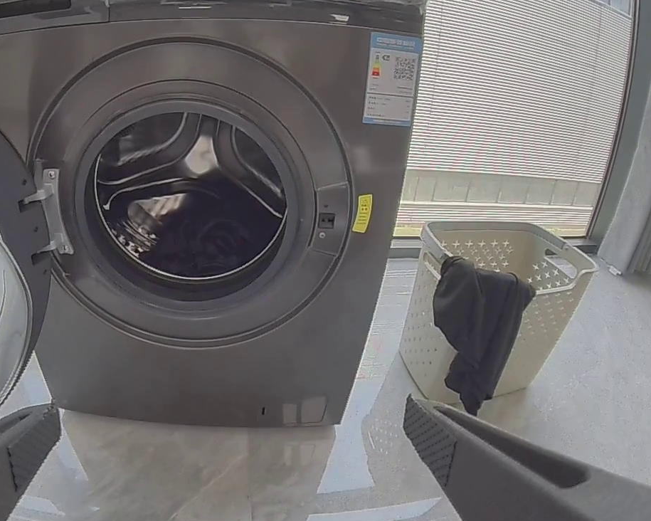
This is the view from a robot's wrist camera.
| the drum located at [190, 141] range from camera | 47 centimeters |
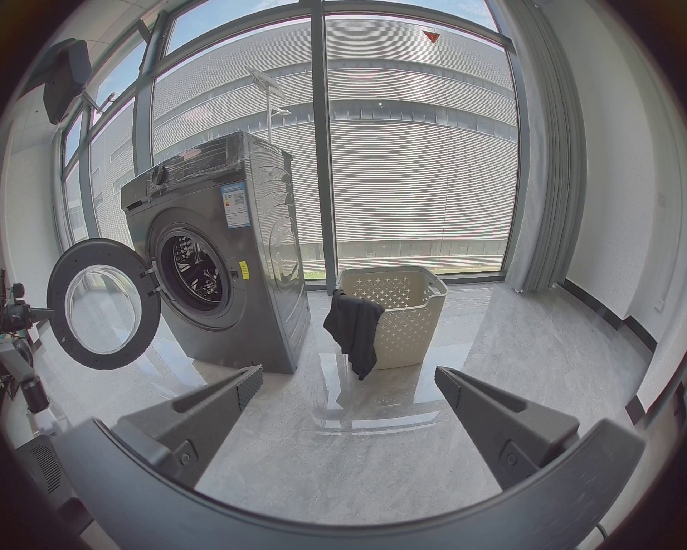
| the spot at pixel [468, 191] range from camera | 108 centimeters |
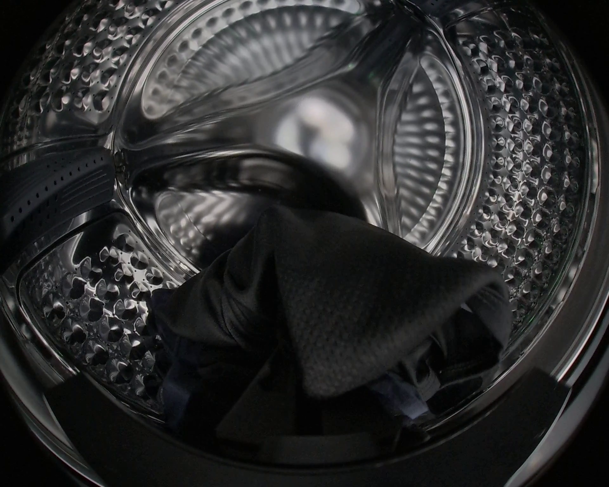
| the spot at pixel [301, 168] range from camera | 15 centimeters |
